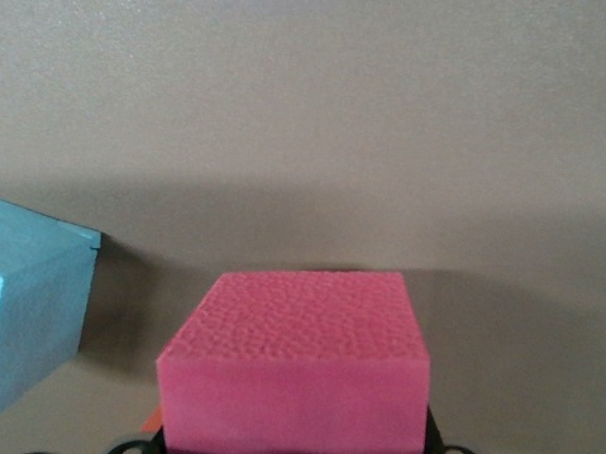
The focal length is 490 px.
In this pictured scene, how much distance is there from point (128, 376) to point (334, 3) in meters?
0.179

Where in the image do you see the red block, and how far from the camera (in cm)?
(294, 366), 11.1 cm

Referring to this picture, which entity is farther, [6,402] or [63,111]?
[63,111]

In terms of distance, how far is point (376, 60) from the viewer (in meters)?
0.182

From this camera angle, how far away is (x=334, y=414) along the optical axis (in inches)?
4.43

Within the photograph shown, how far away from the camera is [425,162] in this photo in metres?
0.187

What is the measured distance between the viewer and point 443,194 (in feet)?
0.620

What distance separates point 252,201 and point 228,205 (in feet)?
0.033

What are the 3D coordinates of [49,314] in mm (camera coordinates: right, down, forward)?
(-96, 33, 191)

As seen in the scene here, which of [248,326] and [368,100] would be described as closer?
[248,326]

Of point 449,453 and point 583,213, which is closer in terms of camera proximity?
point 449,453

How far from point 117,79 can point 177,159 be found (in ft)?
0.127

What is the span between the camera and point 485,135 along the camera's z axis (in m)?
0.182

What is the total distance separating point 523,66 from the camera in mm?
175

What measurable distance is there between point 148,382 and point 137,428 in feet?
0.081

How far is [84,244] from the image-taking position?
202 millimetres

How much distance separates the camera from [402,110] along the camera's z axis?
0.605 feet

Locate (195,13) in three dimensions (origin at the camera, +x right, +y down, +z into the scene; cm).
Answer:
(-4.0, -8.0, 18.8)
